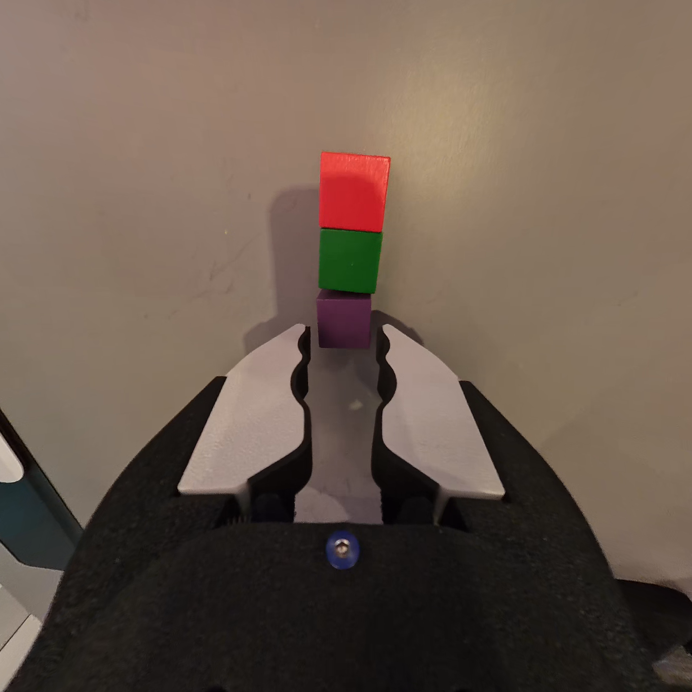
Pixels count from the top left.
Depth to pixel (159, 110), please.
12.3 cm
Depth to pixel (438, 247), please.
13.8 cm
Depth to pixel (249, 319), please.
16.5 cm
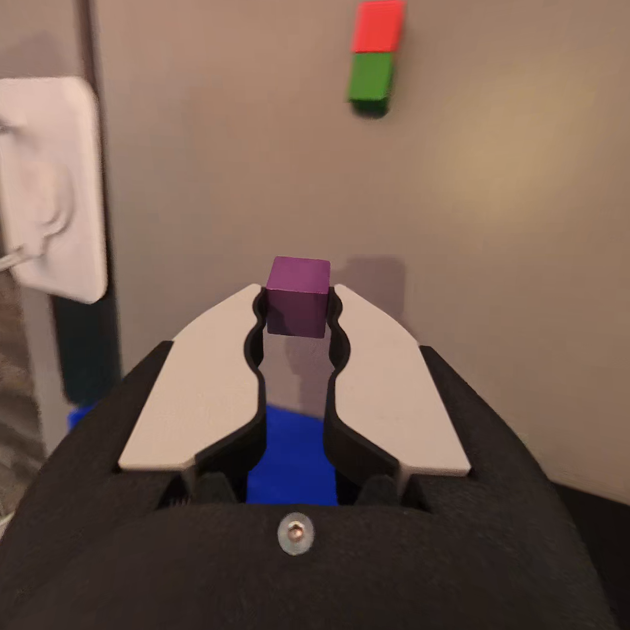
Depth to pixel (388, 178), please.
23.2 cm
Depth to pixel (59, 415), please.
45.4 cm
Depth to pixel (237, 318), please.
10.4 cm
